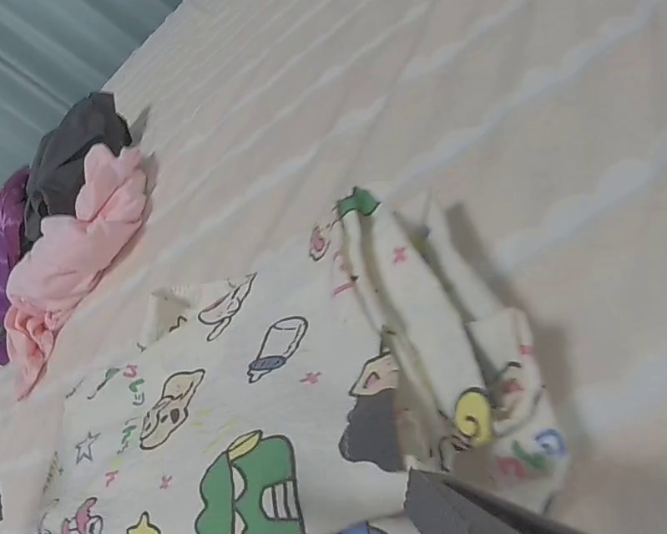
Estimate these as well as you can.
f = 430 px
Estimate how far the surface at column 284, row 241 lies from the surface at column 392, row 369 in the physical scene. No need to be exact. It comes to 16 cm.
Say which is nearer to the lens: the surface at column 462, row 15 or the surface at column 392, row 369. The surface at column 392, row 369 is nearer the lens.
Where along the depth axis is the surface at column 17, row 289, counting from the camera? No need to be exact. The depth is 42 cm.
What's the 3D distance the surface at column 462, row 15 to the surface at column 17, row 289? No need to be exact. Best guess: 53 cm.
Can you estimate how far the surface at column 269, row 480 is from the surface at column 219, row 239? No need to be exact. ~23 cm
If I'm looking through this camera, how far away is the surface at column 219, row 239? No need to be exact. 33 cm, roughly.
